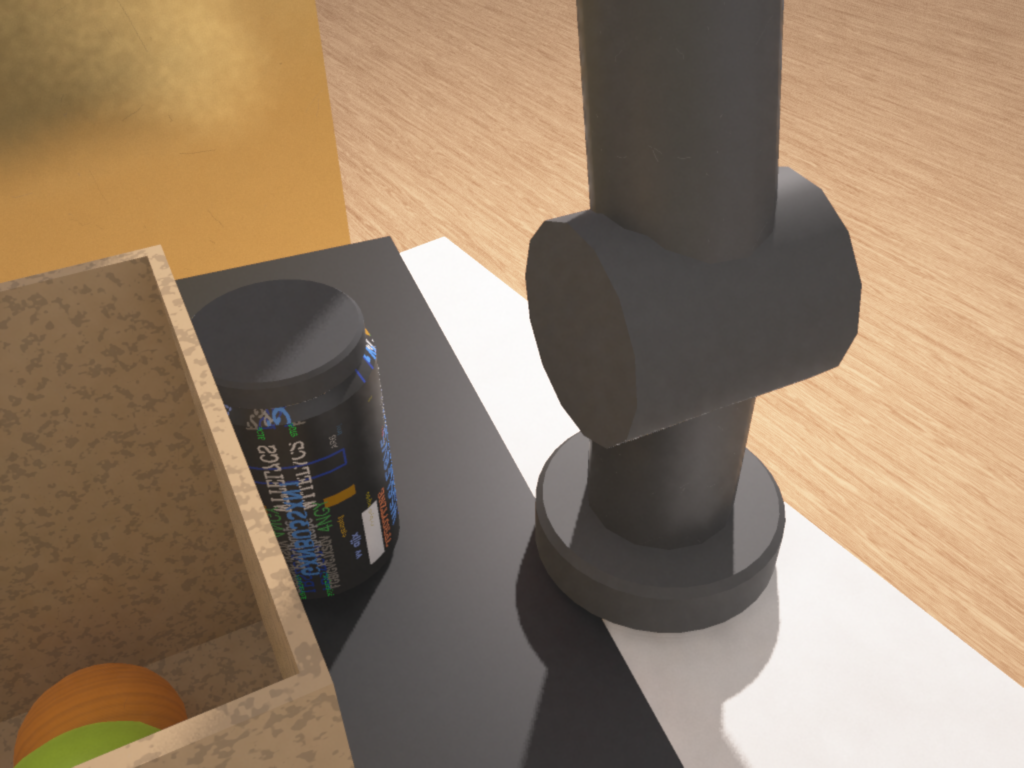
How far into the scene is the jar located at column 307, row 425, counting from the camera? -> 0.400 m
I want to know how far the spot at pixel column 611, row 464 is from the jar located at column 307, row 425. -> 0.144 m
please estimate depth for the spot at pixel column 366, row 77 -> 3.173 m
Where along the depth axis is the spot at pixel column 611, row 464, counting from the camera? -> 0.438 m
